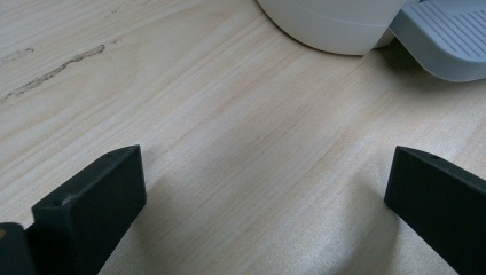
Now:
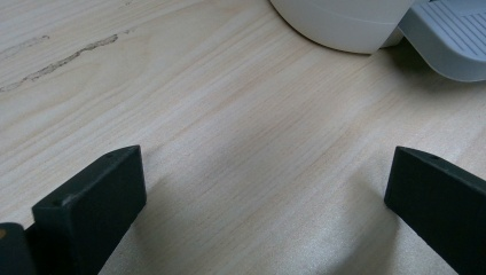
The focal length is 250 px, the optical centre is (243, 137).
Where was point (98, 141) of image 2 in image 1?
[88, 157]
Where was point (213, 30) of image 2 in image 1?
[203, 36]
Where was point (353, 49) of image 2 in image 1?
[345, 52]
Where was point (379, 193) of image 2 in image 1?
[379, 195]
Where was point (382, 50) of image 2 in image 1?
[373, 52]
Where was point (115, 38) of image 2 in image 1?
[102, 48]
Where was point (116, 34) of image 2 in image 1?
[103, 45]
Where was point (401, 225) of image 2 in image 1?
[402, 229]
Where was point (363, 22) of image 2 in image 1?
[355, 24]
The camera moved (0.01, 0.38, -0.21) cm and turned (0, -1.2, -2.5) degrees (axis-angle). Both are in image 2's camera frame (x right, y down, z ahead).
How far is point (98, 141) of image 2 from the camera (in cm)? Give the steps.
Same point in image 1: (88, 157)
Lens distortion: small
Without the rotation = (88, 157) rotated by (0, 1.2, 2.5) degrees = (94, 150)
Disparity in y = 150 − 141 = 9 px, too small to triangulate
Estimated depth ≈ 10.9 cm
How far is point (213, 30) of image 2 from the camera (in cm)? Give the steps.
Same point in image 1: (203, 36)
Lens distortion: small
Without the rotation = (203, 36) rotated by (0, 1.2, 2.5) degrees = (213, 35)
Disparity in y = 35 − 30 = 5 px, too small to triangulate
Estimated depth ≈ 13.9 cm
